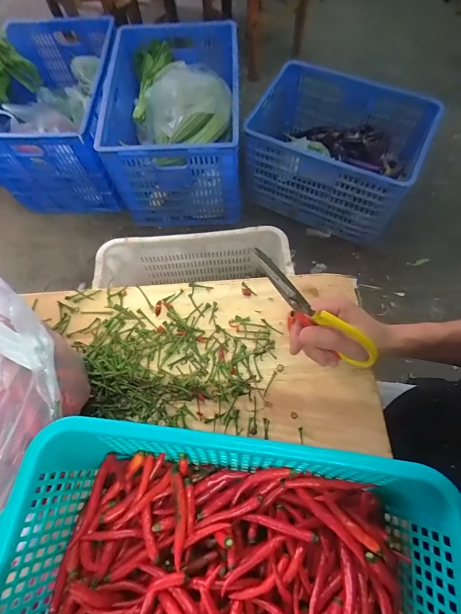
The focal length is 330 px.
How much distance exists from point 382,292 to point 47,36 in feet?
5.742

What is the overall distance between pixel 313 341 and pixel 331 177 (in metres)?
0.945

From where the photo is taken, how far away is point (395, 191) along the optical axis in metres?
1.051

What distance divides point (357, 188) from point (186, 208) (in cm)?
65.4

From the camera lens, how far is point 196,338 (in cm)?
45.1

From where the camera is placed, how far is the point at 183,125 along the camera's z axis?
1.241 metres

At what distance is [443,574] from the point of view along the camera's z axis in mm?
275

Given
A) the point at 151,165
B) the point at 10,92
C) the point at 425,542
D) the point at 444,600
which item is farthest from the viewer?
the point at 10,92

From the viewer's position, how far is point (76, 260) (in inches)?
55.19

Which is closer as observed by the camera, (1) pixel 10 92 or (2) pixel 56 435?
(2) pixel 56 435

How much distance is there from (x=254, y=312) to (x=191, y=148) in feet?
2.644

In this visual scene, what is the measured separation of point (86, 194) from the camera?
4.565ft

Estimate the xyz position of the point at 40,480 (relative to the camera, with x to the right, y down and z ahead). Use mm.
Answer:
(-177, 163, 311)

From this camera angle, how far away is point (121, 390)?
422 millimetres

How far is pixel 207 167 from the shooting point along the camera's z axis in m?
1.162

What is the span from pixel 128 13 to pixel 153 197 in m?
1.465

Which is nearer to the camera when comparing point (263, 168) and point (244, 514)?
point (244, 514)

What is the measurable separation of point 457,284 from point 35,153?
1.634 meters

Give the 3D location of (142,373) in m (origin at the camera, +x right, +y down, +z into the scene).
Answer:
(-0.115, 0.087, 0.435)

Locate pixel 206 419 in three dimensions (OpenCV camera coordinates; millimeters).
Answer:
(-30, 140, 414)

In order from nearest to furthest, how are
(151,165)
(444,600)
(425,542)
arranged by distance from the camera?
1. (444,600)
2. (425,542)
3. (151,165)

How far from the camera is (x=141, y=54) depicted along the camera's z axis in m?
1.444

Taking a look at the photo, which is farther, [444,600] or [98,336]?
[98,336]
